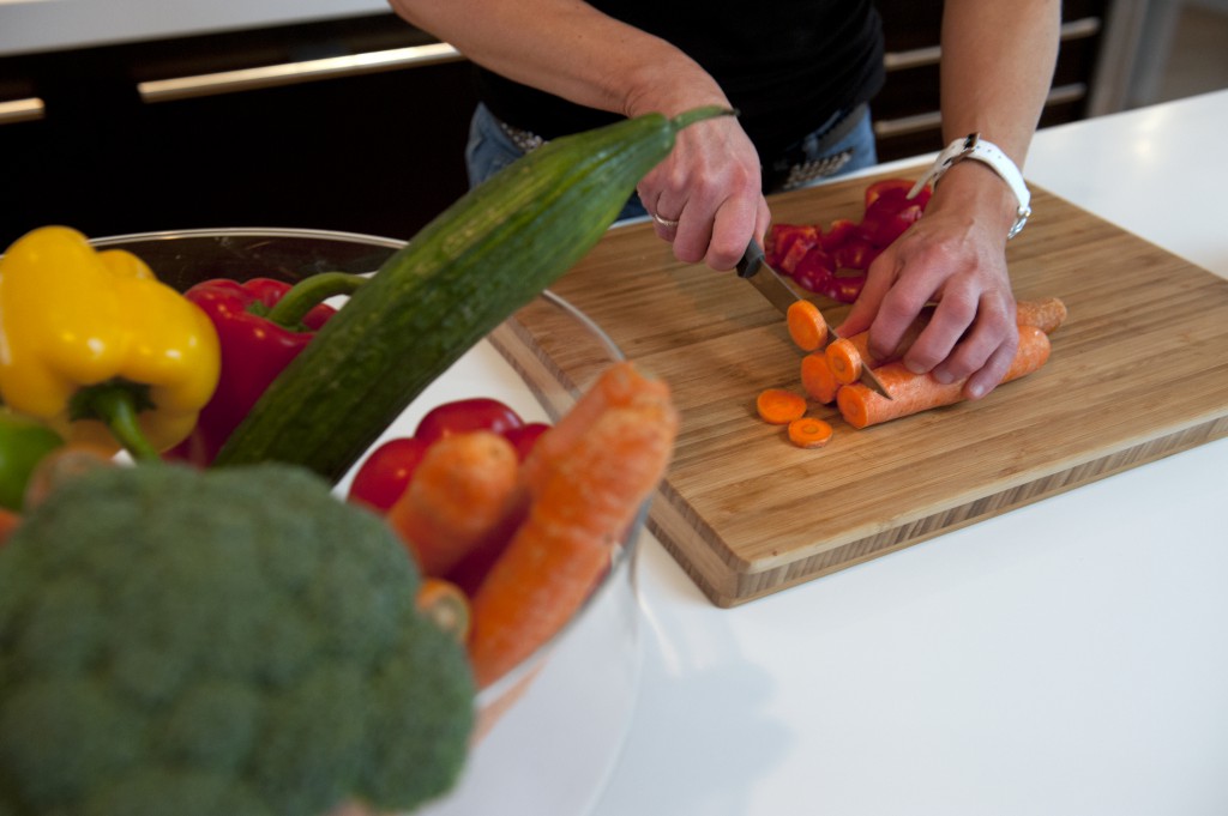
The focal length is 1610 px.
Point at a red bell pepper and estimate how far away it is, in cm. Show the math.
Location: (256, 346)
Opposite edges: (182, 459), (314, 274)
Size in the image = √((314 - 182)² + (459 - 274)²) = 227 px
Real size ≈ 10.4 cm
Depth = focal length · real size / size in the image = 1610 · 10.4 / 227 = 73.8 cm
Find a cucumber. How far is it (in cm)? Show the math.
Location: (450, 295)
Opposite edges: (217, 464), (715, 107)
Size in the image = √((715 - 217)² + (464 - 107)²) = 613 px
Real size ≈ 25.5 cm
Depth = focal length · real size / size in the image = 1610 · 25.5 / 613 = 67.0 cm
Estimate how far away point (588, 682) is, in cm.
63.3
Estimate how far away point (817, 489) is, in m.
0.851
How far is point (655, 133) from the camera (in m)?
0.685
